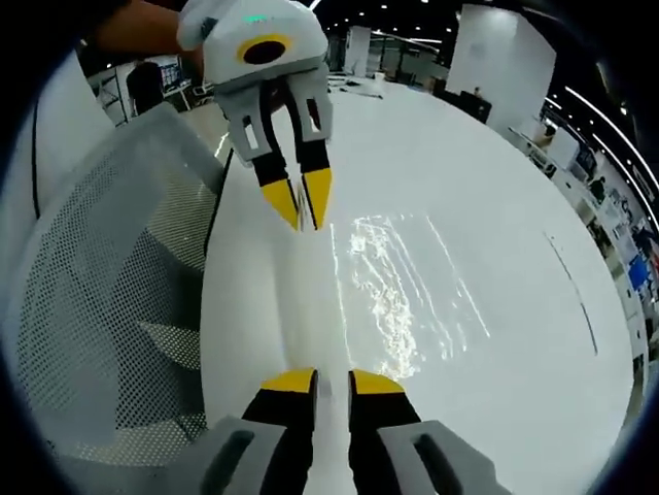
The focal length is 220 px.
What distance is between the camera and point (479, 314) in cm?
17.8

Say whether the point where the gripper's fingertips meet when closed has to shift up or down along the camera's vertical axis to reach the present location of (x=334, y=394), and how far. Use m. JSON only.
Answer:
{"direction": "down", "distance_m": 0.039}

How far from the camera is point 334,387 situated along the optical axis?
0.457ft

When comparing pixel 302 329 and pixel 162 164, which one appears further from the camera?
pixel 162 164

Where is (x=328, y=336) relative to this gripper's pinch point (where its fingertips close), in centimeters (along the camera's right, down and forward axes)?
(-1.2, 0.1, 3.4)

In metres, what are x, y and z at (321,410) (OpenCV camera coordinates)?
(-0.006, 0.104, 0.128)

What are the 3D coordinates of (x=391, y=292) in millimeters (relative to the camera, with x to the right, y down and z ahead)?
(55, 26, 188)

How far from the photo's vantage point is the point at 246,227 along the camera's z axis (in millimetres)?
220

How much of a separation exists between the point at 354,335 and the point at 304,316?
43mm

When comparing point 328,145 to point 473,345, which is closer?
point 473,345

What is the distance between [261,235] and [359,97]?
74.7 centimetres

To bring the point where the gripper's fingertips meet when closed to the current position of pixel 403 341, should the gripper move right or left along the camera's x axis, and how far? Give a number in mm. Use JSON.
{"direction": "right", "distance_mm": 48}

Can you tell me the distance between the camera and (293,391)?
0.075 m

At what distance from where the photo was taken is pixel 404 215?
0.248m

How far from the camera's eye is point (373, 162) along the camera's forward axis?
1.040 feet

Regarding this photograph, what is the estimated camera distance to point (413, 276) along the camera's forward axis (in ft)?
0.651

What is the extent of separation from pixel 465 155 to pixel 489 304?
0.419m

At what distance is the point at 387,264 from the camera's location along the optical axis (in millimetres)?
204

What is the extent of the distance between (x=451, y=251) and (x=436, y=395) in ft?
0.516

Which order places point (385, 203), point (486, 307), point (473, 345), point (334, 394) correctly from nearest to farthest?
point (334, 394) < point (473, 345) < point (486, 307) < point (385, 203)

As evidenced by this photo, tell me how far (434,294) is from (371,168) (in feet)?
0.692

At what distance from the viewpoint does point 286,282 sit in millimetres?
186

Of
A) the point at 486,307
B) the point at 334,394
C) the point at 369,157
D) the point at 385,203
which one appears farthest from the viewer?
the point at 369,157

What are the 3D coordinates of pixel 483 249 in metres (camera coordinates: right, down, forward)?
(0.197, -0.018, 0.230)

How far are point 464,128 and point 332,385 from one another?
931 mm

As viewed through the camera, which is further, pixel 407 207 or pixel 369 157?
pixel 369 157

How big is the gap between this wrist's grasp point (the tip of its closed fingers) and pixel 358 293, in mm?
66
